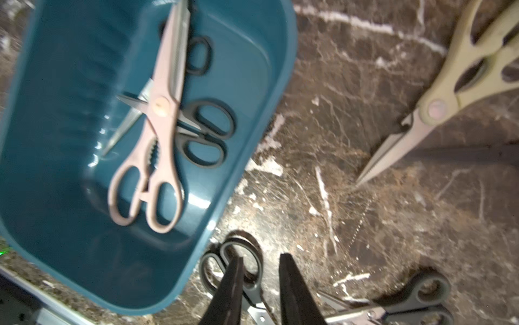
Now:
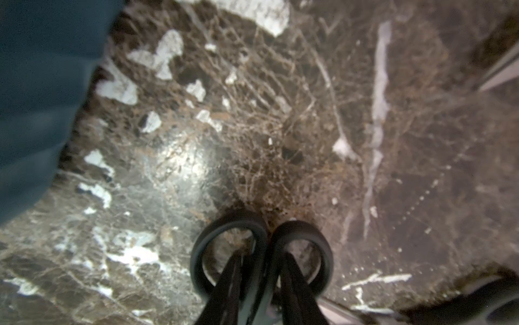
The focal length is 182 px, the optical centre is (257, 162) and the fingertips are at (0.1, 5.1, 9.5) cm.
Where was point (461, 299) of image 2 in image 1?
[405, 287]
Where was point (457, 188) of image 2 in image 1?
[373, 223]
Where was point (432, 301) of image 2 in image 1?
[390, 291]
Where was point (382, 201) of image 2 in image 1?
[339, 233]
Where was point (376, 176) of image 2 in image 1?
[332, 221]
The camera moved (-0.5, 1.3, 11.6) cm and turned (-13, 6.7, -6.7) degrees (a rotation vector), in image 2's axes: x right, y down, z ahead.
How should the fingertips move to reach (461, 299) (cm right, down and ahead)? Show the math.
Same point in image 1: (405, 287)
Lens distortion: small
With the camera's turn undone = (405, 287) rotated by (13, -6.7, 6.7) degrees = (348, 239)
Shift in x = 348 - 461 = -113 px
Pixels from centre = 348 - 257 = 91 px
Depth = (focal length * move right - pixels from centre * move ahead) / shift = (182 * (-0.5) - 91 * 11.6) / (-113) = (-91 - 1055.6) / (-113) = -1146.6 / (-113) = 10.1 cm
Right of the camera ≈ 11.4 cm
Down from the camera ≈ 7.0 cm
Offset = (right, down, depth) - fingertips = (11.4, 7.0, 10.1) - (0.1, 5.1, 9.5) = (11.3, 1.9, 0.6) cm
Between the fingers? no
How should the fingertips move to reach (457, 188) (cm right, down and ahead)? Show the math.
Same point in image 1: (373, 223)
Lens distortion: small
With the camera's turn undone = (373, 223) rotated by (13, -6.7, 6.7) degrees = (335, 188)
Shift in x = 335 - 457 = -122 px
Pixels from centre = 335 - 257 = 78 px
Depth = (focal length * move right - pixels from centre * move ahead) / shift = (182 * (-0.5) - 78 * 11.6) / (-122) = (-91 - 904.8) / (-122) = -995.8 / (-122) = 8.2 cm
Right of the camera = (x - centre x) * depth / focal length = (457 - 257) * 8.2 / 182 = 9.0 cm
Down from the camera = (y - centre y) * depth / focal length = (188 - 162) * 8.2 / 182 = 1.2 cm
Offset = (right, down, depth) - fingertips = (9.0, 1.2, 8.2) - (0.1, 5.1, 9.5) = (8.9, -3.9, -1.3) cm
Between the fingers? no
